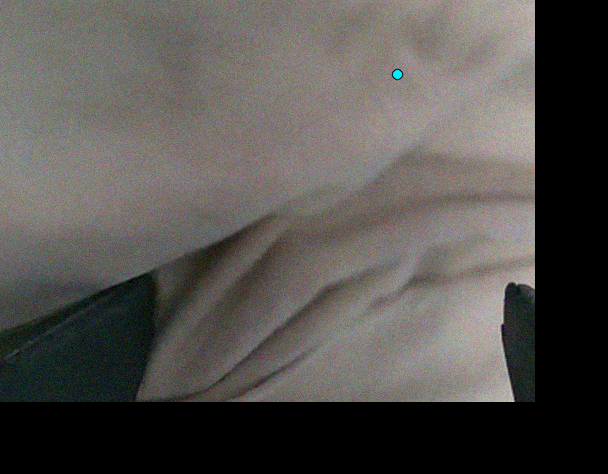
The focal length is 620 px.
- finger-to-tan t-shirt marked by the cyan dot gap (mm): 65
